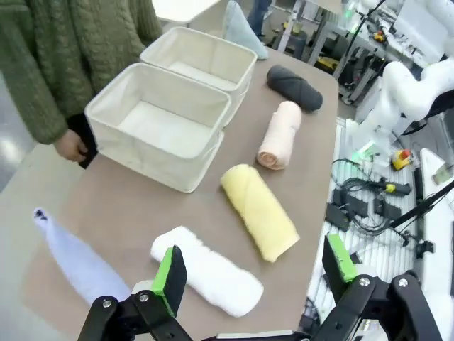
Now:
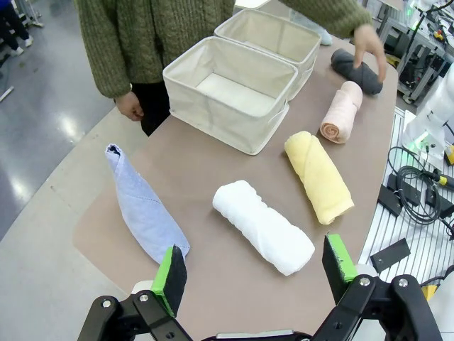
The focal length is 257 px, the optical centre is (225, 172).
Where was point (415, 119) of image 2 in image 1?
[358, 130]
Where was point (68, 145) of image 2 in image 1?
[6, 176]
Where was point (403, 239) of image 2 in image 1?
[355, 253]
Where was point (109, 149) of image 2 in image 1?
[36, 214]
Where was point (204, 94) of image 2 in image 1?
[132, 136]
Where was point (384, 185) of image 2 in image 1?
[329, 201]
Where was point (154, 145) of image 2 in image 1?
[83, 191]
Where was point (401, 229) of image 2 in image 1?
[352, 243]
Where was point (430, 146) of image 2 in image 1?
[375, 155]
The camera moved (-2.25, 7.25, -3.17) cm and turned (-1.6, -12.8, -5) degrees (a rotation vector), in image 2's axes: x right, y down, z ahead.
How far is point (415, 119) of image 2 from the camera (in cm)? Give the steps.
In image 1: (358, 130)
Lens distortion: too large to triangulate
Depth ≈ 83.3 cm
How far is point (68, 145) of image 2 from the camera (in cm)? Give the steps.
In image 1: (6, 176)
Lens distortion: too large to triangulate
Depth ≈ 169.7 cm
